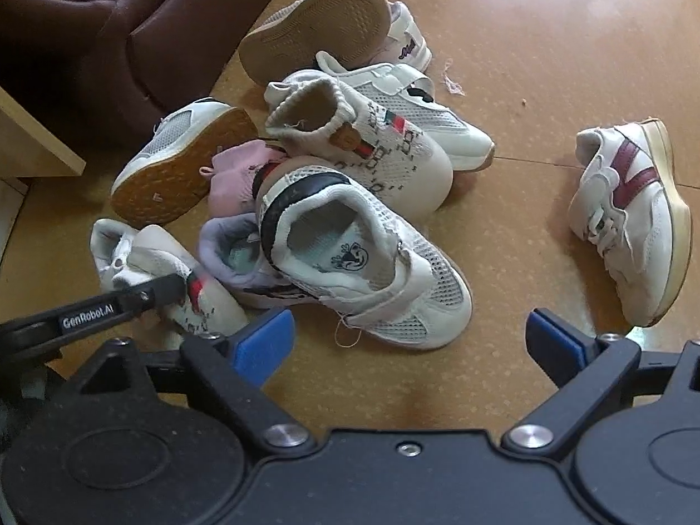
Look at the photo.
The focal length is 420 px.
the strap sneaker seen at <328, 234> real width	6.4 cm
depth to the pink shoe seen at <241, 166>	30.9 cm
